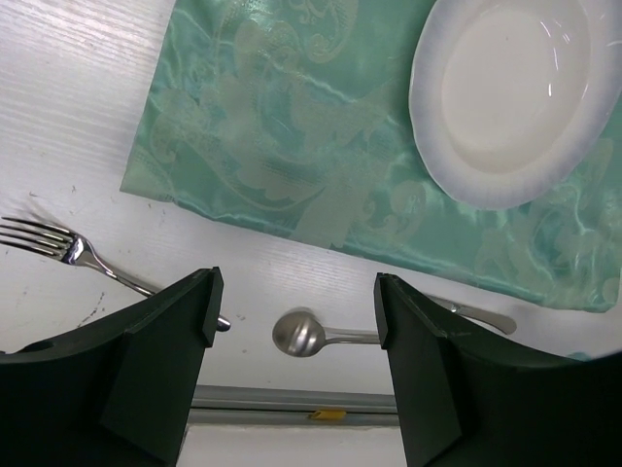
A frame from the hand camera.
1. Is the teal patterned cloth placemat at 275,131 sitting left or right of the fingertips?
Left, judging by the image.
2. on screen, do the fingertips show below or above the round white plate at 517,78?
The fingertips appear below the round white plate at 517,78 in the camera image.
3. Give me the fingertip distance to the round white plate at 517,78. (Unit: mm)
Something like 297 mm.
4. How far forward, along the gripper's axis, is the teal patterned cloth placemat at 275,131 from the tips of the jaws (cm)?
16 cm in the pointing direction.
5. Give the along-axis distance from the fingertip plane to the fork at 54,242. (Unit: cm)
9 cm from the fingertips.
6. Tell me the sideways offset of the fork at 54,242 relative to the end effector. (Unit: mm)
Something like 183 mm left.
